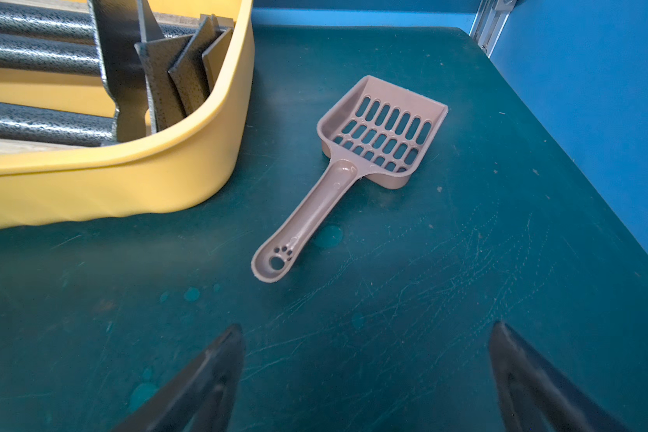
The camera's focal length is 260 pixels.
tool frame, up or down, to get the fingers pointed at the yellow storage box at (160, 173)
In the gripper's own frame, pointing straight at the yellow storage box at (160, 173) requires the gripper to move up.
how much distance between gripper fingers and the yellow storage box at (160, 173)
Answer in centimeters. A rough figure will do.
13 cm.
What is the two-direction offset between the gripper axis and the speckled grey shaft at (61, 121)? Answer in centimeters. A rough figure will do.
Shift 20 cm to the left and 6 cm up.
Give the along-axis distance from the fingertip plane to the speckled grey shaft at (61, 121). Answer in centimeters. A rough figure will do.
11 cm in the pointing direction.
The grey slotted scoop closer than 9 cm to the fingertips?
No
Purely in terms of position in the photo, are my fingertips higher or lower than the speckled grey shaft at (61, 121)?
In the photo, the fingertips appear lower than the speckled grey shaft at (61, 121).
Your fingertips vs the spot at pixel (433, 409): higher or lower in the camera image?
In the camera image, the fingertips appear higher than the spot at pixel (433, 409).
